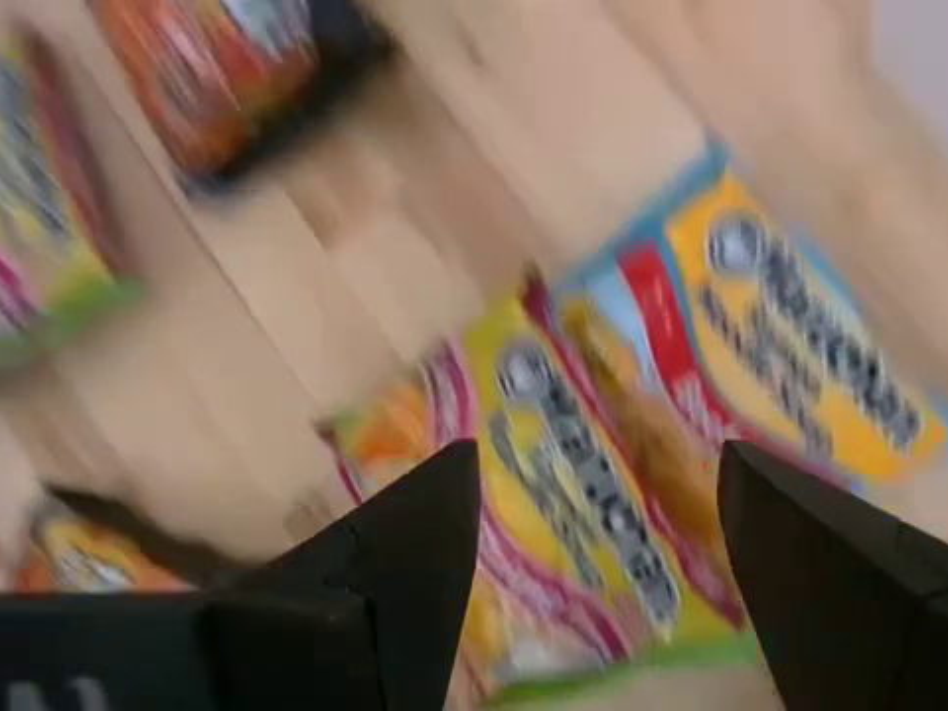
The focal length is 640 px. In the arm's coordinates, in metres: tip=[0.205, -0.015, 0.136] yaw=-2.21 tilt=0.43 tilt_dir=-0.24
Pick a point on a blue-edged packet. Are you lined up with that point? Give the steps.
Blue-edged packet: at (812, 356)
Where the gripper would land: (633, 428)
Error right in the picture ≈ 0.059 m
Error up in the picture ≈ 0.024 m
Picture right, in the arm's axes = (cos(yaw), sin(yaw)) = (cos(-2.21), sin(-2.21)) = (-0.597, -0.803)
Picture up, in the arm's axes = (-sin(yaw), cos(yaw)) = (0.803, -0.597)
Move = error right · picture right + error up · picture up = 0.059 · (-0.597, -0.803) + 0.024 · (0.803, -0.597) = (-0.016, -0.062) m
Target = tip + move = (0.205, -0.015) + (-0.016, -0.062) = (0.189, -0.077) m
Distance to move = √((-0.016)² + (-0.062)²) = 0.064 m
Lined up (within 0.02 m)? 0.064 ≥ 0.02, so no
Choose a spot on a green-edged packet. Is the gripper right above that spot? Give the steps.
Green-edged packet: at (575, 496)
Where the gripper would land: (633, 428)
Error right in the picture ≈ -0.017 m
Error up in the picture ≈ -0.020 m
Picture right, in the arm's axes = (cos(yaw), sin(yaw)) = (cos(-2.21), sin(-2.21)) = (-0.597, -0.803)
Picture up, in the arm's axes = (-sin(yaw), cos(yaw)) = (0.803, -0.597)
Move = error right · picture right + error up · picture up = -0.017 · (-0.597, -0.803) + (-0.020) · (0.803, -0.597) = (-0.006, 0.026) m
Target = tip + move = (0.205, -0.015) + (-0.006, 0.026) = (0.199, 0.011) m
Distance to move = √((-0.006)² + 0.026²) = 0.027 m
Lined up (within 0.02 m)? 0.027 ≥ 0.02, so no
